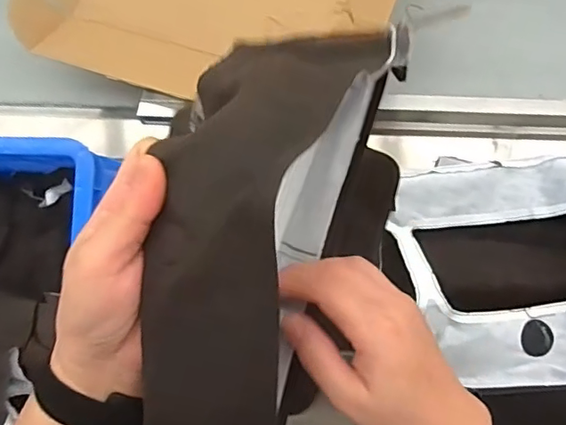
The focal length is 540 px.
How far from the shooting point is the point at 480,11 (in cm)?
78.4

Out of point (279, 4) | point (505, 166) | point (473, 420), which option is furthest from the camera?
point (279, 4)

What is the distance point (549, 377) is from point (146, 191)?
1.517ft

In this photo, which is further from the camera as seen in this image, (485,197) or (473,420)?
(485,197)

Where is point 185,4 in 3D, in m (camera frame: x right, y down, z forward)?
(-0.142, -0.305, 0.820)

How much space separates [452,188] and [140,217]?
397 millimetres

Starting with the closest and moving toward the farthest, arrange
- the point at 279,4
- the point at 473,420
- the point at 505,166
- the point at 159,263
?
1. the point at 159,263
2. the point at 473,420
3. the point at 505,166
4. the point at 279,4

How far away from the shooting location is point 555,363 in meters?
0.531

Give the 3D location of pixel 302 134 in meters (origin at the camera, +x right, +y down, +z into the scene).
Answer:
(0.010, -0.037, 0.258)

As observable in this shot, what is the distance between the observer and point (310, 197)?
359 mm

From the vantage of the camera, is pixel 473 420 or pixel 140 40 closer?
pixel 473 420

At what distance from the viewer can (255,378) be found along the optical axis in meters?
0.281

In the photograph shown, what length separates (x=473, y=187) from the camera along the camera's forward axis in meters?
0.581

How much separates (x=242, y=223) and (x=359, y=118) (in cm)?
13.3

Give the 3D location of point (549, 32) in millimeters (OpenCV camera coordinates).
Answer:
(388, -262, 754)

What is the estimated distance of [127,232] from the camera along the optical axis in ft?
0.910

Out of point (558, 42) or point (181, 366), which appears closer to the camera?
point (181, 366)

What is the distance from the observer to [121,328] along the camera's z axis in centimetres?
28.9

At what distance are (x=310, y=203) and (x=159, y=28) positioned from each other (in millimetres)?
566

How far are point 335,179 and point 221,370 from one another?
0.457 feet

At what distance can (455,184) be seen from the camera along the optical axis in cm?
57.8

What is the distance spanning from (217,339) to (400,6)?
660 millimetres

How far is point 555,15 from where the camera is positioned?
2.534 ft
